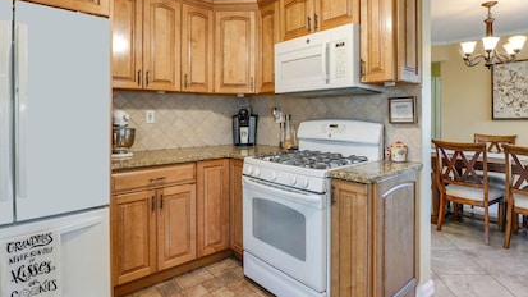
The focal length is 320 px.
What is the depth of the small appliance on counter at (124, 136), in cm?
243.2
